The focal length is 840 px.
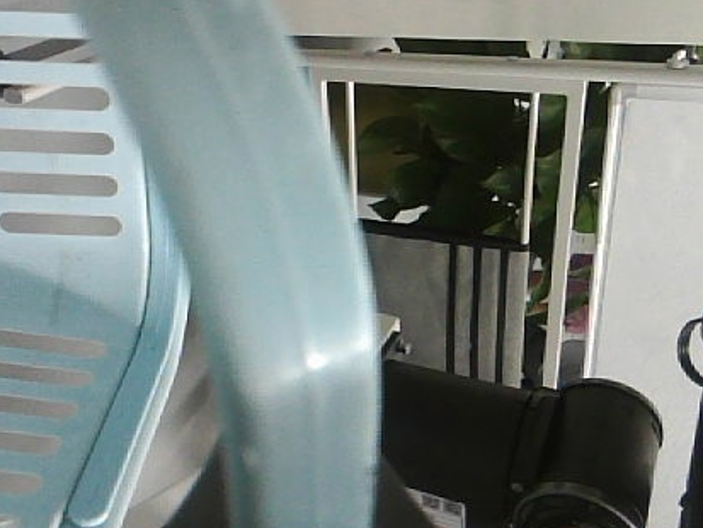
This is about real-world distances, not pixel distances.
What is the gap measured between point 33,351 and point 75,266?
3.6 centimetres

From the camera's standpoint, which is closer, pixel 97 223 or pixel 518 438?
pixel 97 223

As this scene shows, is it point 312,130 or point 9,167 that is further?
point 9,167

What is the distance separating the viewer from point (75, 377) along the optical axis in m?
0.30

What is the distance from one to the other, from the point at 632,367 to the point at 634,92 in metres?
0.37

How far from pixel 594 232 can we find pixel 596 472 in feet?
2.60

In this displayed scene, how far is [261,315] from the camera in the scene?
2.53 inches

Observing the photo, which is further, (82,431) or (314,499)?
(82,431)

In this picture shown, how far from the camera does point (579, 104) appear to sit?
108.5 centimetres

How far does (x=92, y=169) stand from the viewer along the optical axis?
0.30 meters

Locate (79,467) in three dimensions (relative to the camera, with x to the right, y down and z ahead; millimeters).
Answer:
(-88, 66, 267)

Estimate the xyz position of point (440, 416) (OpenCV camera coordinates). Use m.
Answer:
(0.047, 0.082, 0.455)

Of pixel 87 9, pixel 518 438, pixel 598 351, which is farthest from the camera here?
pixel 598 351

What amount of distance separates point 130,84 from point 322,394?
2.7cm

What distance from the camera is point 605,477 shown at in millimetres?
425

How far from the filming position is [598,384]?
470 millimetres

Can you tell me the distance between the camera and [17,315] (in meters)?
0.32

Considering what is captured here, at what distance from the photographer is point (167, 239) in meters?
0.31

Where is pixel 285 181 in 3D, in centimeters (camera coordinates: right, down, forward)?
(-0.5, -0.6, 6.4)

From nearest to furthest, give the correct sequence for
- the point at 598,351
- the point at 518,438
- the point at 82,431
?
the point at 82,431 < the point at 518,438 < the point at 598,351

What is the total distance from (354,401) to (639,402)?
439mm

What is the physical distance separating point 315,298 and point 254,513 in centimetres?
1.9

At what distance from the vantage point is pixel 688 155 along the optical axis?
3.511ft
